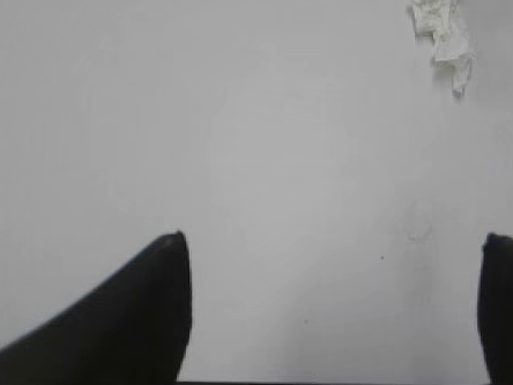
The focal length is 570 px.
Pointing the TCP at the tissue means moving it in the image up.
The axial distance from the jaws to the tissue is 0.285 m.
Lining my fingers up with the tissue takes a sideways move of 0.070 m to the right.
